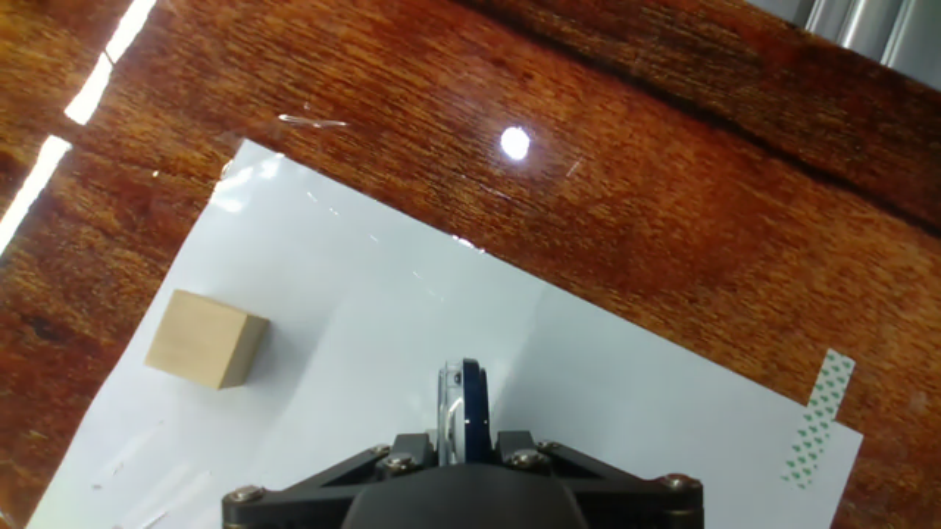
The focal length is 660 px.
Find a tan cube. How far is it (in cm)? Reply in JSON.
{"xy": [208, 338], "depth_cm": 25.4}
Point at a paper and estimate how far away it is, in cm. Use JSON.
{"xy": [384, 299], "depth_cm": 28.8}
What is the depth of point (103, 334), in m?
0.28
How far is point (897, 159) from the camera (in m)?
0.31
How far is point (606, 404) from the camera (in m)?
0.28
